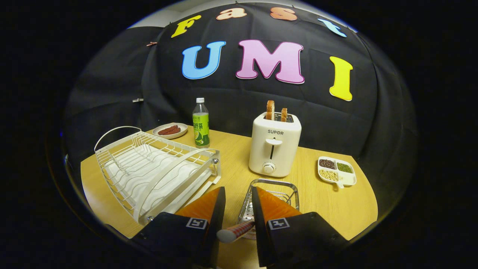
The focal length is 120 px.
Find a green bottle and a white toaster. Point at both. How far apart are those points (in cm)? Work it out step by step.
Green bottle: at (199, 112), depth ≈ 39.0 cm
White toaster: at (276, 133), depth ≈ 25.7 cm
Offset in the image plane ≈ 23.6 cm
Depth offset = 39.0 - 25.7 = 13.3 cm
Distance = √(offset in the image plane² + depth offset²) = √(23.6² + 13.3²) = 27.1 cm
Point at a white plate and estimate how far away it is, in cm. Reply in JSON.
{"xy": [181, 125], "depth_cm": 62.2}
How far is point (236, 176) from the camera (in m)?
0.310
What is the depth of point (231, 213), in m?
0.195
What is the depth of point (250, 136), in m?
0.670
